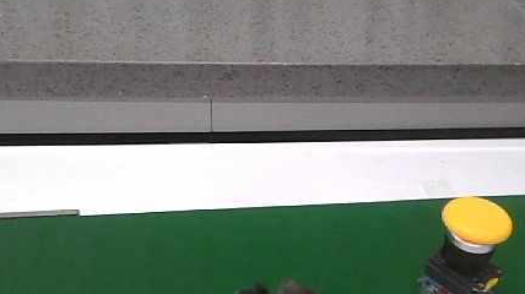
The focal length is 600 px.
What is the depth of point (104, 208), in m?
0.552
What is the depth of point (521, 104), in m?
0.655
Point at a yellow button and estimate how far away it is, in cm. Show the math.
Location: (477, 221)
Edge pixels: (443, 221), (510, 221)
Apparent size = 510 - 443 = 67 px
Real size ~ 3.7 cm
Distance from the camera = focal length * real size / apparent size = 600 * 3.7 / 67 = 33.1 cm
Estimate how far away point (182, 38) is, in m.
0.620
